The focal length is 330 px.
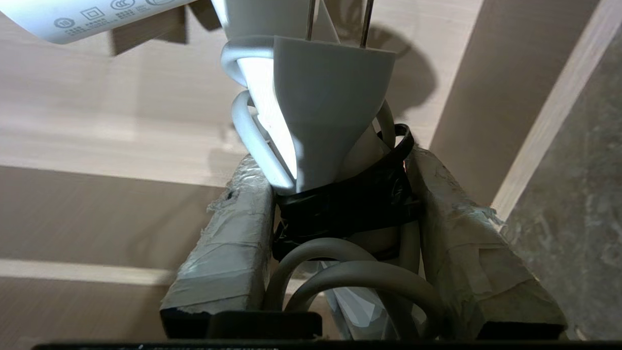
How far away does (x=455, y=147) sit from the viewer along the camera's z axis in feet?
0.944

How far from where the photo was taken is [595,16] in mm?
166

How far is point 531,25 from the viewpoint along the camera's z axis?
203 millimetres

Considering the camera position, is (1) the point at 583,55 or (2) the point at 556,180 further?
(2) the point at 556,180

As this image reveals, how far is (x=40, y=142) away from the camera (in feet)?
1.049

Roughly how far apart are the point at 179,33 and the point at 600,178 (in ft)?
1.243

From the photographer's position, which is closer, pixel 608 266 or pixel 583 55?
pixel 583 55

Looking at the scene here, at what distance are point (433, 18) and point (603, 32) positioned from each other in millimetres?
126

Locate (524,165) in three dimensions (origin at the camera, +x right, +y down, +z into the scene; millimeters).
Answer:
(144, -7, 218)

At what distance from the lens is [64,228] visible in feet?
0.928

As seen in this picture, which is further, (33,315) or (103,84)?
(103,84)

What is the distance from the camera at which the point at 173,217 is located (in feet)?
1.017

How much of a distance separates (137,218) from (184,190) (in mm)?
56

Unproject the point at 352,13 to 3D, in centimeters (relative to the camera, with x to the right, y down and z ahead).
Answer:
(3.4, -13.3, 26.8)

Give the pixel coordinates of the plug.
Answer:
(329, 103)

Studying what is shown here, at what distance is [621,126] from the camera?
26.1 centimetres

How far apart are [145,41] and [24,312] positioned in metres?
0.224

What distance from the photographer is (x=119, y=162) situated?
334 millimetres
